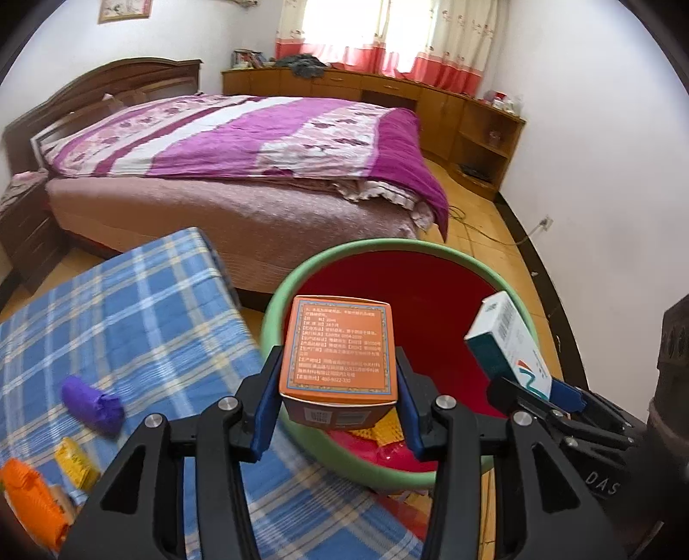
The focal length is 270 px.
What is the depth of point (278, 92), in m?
2.307
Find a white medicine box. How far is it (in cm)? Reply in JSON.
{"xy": [508, 340], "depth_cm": 13.0}
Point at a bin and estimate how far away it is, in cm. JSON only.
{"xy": [400, 244], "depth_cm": 28.4}
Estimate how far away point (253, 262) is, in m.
0.645
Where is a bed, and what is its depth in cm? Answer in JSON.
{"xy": [241, 155], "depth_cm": 61.5}
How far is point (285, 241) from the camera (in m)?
0.599
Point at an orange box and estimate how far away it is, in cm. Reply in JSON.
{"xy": [337, 358], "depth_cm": 9.8}
